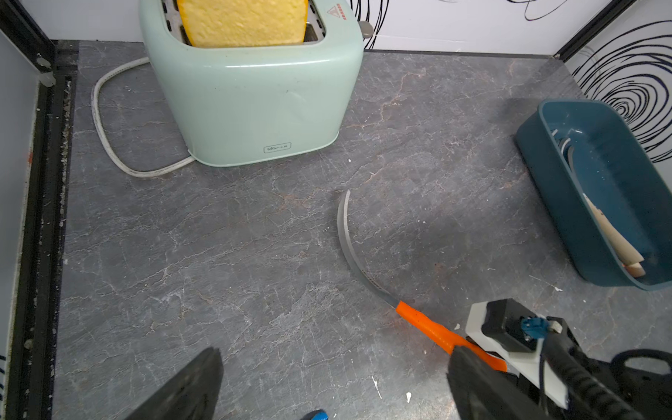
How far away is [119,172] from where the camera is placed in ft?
1.061

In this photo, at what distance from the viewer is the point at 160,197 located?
32.4 cm

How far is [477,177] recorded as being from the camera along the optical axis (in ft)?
1.560

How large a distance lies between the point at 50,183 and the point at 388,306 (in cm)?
46.9

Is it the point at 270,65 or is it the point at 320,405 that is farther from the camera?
the point at 320,405

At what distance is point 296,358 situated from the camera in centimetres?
29.7

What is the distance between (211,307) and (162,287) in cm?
6.1

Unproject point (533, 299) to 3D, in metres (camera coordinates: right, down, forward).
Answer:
(0.328, 0.138, 0.411)

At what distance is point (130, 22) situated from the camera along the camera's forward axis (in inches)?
15.64

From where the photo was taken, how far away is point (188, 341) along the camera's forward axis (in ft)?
0.911

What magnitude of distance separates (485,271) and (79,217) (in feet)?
1.867

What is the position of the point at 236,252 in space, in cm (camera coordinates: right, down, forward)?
(-13.0, 5.2, 32.3)

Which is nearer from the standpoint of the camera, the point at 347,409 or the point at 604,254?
the point at 347,409

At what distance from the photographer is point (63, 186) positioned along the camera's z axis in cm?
32.2

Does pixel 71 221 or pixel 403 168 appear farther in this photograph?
pixel 403 168

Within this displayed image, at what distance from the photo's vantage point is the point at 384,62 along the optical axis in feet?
1.731

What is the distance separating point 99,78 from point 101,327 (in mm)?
325

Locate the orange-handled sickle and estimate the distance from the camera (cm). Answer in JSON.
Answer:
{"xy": [423, 323], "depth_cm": 30.7}
